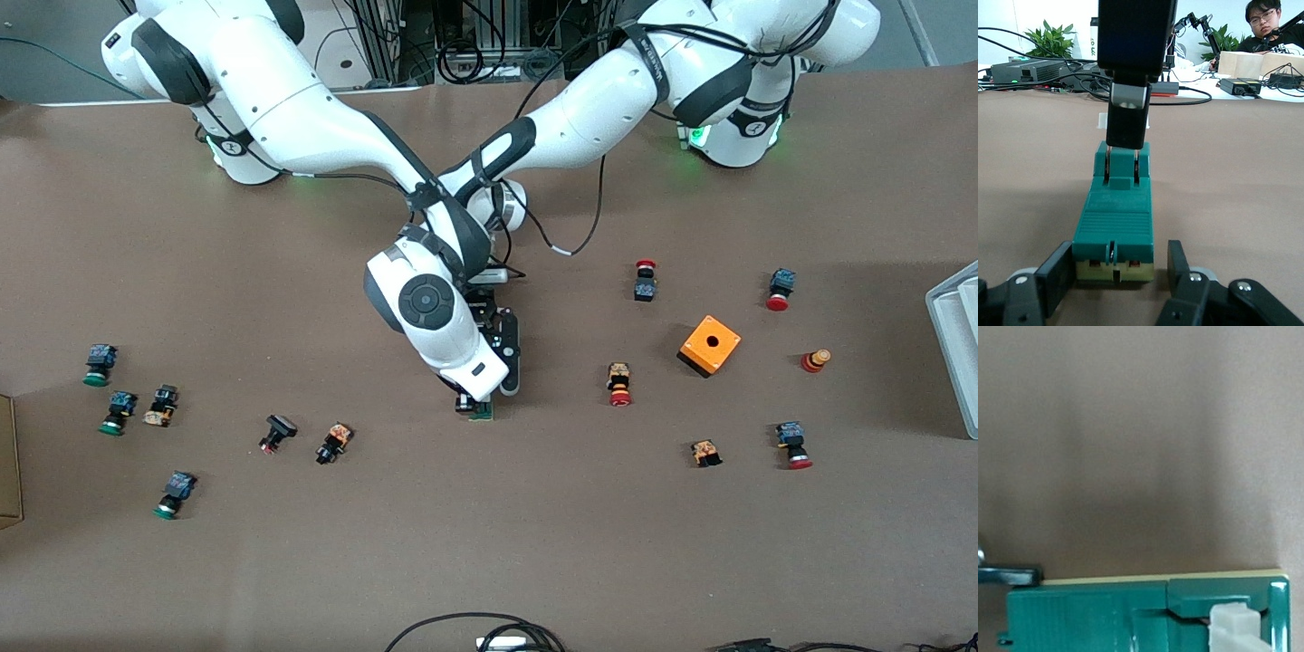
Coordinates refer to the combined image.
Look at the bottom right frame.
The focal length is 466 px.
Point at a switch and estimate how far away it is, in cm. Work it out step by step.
Location: (1086, 634)
Opposite edges: (1002, 646), (1289, 633)
Size in the image = √((1289 - 1002)² + (646 - 633)²) = 287 px
True size ≈ 12.0 cm
Distance from the camera = focal length · true size / size in the image = 466 · 12.0 / 287 = 19.5 cm
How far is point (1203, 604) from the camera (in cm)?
17.5
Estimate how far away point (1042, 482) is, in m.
0.219
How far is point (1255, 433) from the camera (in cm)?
21.8
